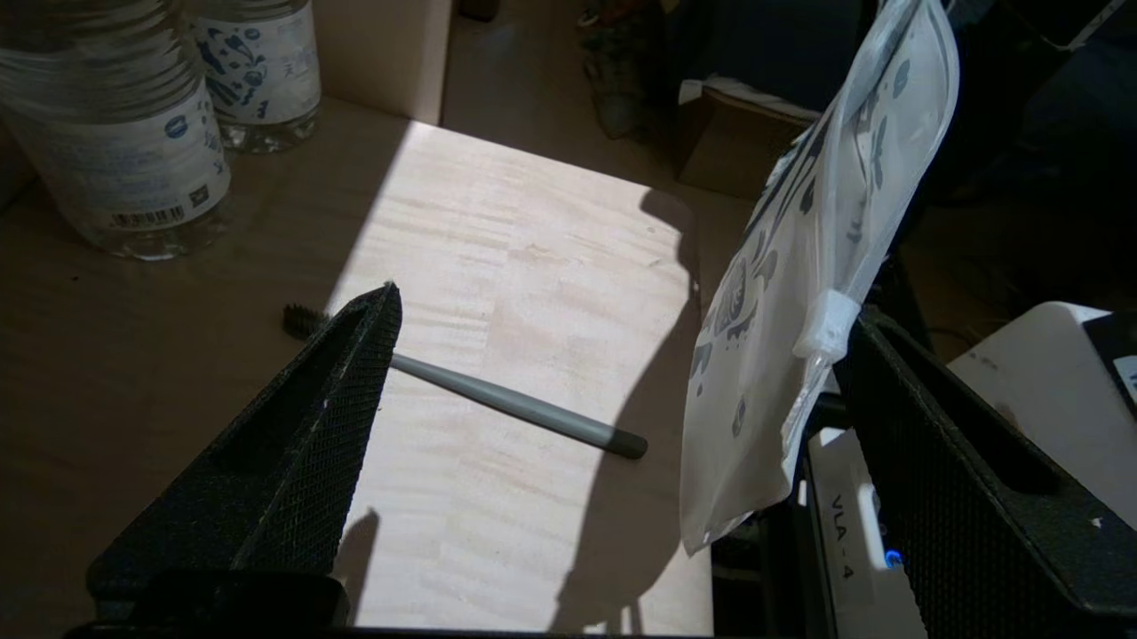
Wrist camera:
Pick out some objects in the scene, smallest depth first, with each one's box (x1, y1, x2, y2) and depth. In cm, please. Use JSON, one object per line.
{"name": "clear plastic water bottle", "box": [0, 0, 232, 259], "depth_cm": 20.4}
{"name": "gray brush", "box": [283, 304, 648, 460], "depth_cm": 26.3}
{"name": "clear plastic water bottle", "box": [189, 0, 321, 153], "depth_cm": 27.7}
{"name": "cardboard box", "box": [677, 88, 809, 201], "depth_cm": 149.3}

